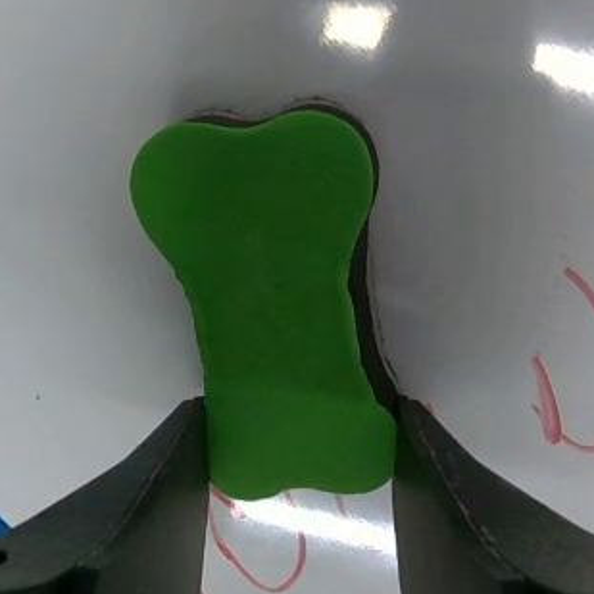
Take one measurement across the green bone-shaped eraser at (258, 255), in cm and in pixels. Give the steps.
Real span: about 7.5 cm
Edges: (248, 121), (278, 492)
Apparent span = sqrt((278 - 248)^2 + (492 - 121)^2) = 372 px
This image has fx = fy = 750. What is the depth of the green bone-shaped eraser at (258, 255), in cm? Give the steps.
Distance from the camera = focal length * real span / apparent span = 750 * 7.5 / 372 = 15.1 cm
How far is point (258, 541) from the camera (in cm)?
19.2
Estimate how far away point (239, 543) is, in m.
0.193
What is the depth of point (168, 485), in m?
0.103
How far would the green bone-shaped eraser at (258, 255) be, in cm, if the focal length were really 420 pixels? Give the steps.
Distance from the camera = focal length * real span / apparent span = 420 * 7.5 / 372 = 8.5 cm
